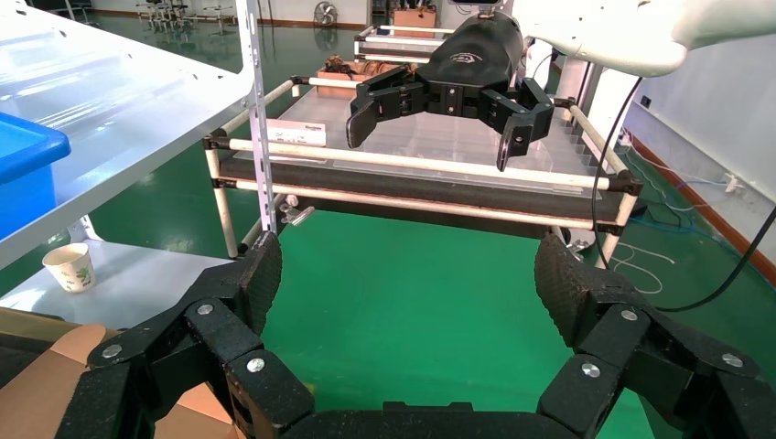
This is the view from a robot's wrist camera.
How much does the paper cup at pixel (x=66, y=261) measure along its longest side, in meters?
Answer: Estimated 0.093 m.
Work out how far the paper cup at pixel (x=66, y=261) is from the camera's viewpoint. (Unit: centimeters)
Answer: Depth: 76.2 cm.
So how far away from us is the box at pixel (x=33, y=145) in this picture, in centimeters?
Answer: It's roughly 29.5 cm from the lens.
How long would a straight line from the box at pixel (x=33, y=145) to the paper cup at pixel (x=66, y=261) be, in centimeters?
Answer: Roughly 60.3 cm in a straight line.
